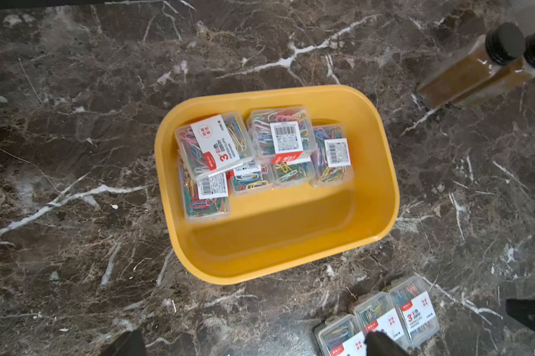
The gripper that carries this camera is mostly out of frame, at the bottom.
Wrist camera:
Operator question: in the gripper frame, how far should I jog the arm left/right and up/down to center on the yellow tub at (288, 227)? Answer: 43 millimeters to the right and 63 millimeters down
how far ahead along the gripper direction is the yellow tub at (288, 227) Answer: 188 millimeters
